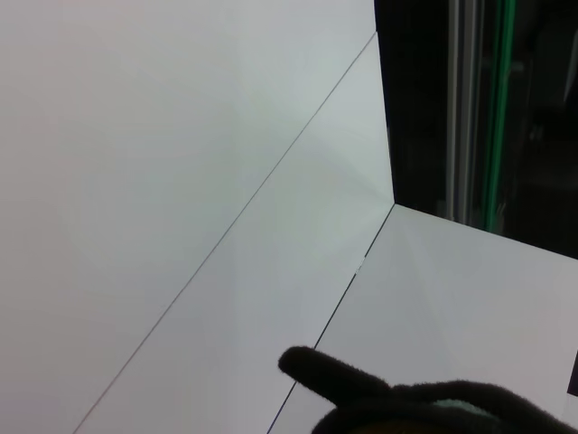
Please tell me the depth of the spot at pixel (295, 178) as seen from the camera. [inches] 28.4 inches
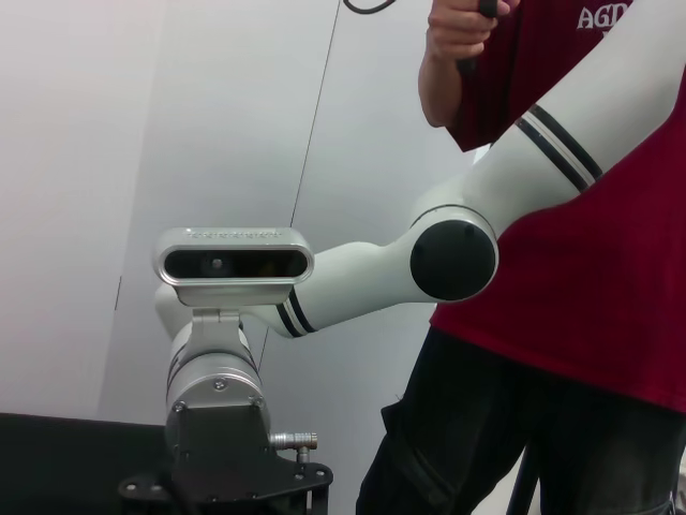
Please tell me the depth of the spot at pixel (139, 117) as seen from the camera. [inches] 28.2 inches
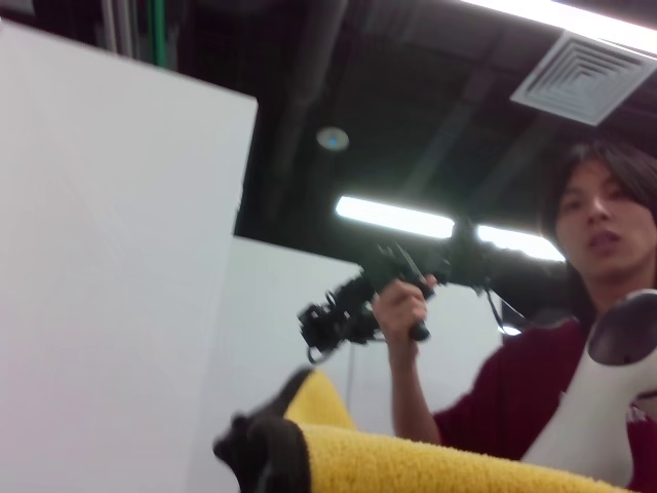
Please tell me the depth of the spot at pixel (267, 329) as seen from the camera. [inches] 55.7 inches
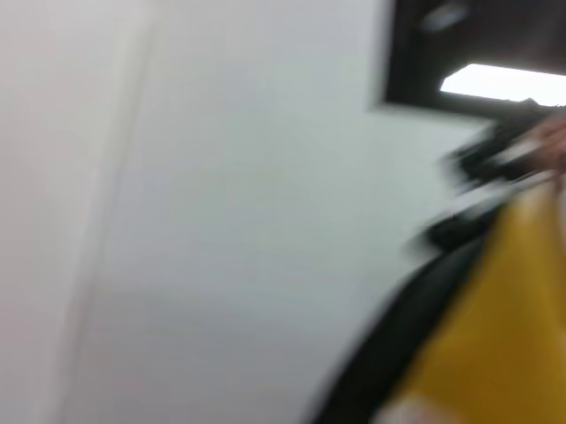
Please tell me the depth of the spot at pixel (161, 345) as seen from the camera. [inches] 29.5 inches
